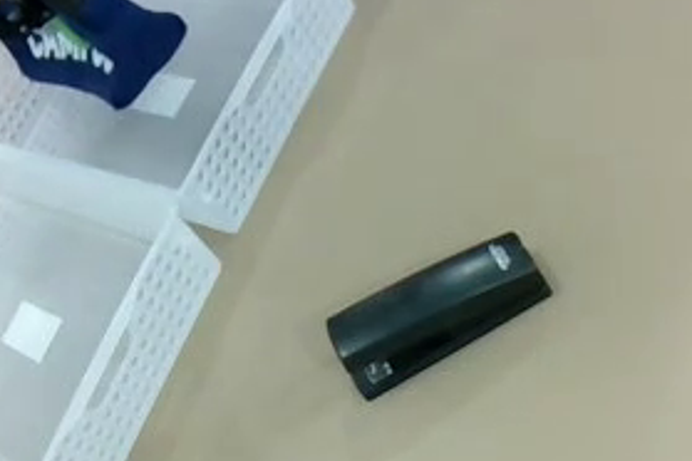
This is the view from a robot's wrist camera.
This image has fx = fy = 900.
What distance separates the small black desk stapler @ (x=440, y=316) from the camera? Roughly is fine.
457 mm
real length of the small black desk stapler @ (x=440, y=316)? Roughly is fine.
110 mm
